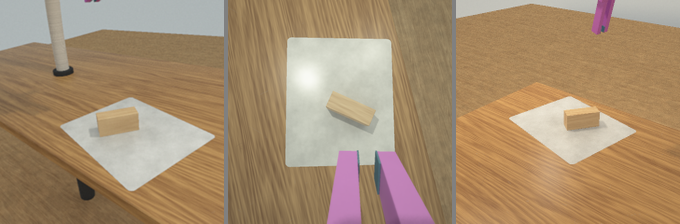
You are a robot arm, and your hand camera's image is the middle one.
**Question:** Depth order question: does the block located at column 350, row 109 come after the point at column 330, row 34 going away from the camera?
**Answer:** Nope

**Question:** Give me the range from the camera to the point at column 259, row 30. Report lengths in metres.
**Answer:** 0.423

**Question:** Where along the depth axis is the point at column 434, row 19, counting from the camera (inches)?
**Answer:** 48.4

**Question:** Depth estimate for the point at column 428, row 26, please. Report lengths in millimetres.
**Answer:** 1224

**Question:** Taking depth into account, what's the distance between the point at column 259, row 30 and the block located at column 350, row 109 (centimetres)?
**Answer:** 29.0

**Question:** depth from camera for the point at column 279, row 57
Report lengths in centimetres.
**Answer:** 41.9

